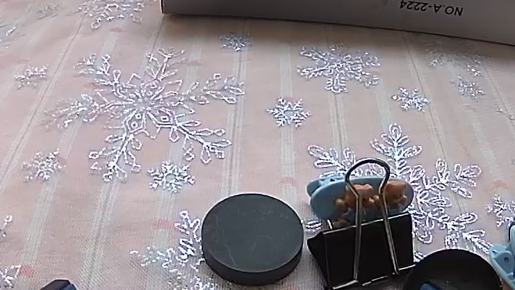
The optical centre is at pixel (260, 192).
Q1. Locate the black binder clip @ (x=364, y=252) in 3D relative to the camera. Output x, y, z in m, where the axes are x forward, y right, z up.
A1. (0.160, 0.036, -0.029)

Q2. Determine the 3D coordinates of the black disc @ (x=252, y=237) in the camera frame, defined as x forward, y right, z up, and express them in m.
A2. (0.165, 0.000, -0.024)

